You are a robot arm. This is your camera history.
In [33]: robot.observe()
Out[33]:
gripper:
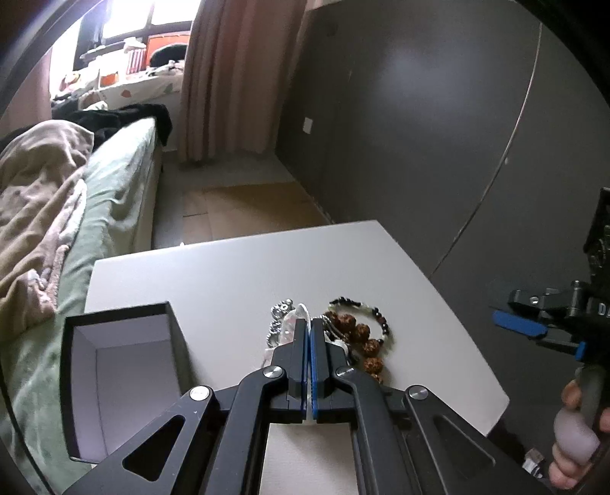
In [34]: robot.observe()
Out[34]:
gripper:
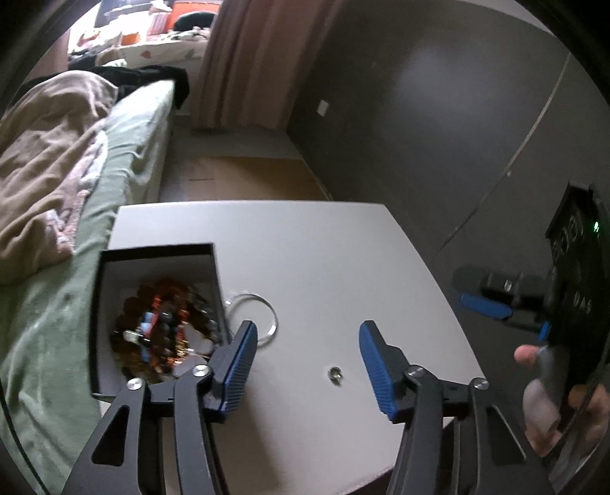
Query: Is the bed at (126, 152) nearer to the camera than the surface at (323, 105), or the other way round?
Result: The bed at (126, 152) is closer.
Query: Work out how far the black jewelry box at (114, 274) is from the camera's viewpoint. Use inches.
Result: The depth is 5.9 inches.
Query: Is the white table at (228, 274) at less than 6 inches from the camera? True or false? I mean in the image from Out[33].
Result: False
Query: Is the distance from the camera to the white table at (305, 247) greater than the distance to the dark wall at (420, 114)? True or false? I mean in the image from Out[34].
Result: False
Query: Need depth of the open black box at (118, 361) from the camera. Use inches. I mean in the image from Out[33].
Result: Roughly 5.7 inches.
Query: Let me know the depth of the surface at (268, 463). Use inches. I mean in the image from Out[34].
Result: Roughly 5.2 inches.
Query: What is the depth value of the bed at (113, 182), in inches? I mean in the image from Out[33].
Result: I'd say 14.2 inches.
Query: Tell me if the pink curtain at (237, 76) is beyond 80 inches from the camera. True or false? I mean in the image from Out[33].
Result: False
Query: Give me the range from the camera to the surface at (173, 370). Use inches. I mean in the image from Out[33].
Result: The surface at (173, 370) sits about 6.3 inches away.
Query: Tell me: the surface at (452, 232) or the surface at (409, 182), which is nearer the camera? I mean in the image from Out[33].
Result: the surface at (452, 232)
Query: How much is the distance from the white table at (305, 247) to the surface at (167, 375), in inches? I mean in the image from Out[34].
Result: Roughly 8.3 inches.
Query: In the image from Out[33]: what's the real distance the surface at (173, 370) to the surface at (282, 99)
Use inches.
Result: I get 62.9 inches.
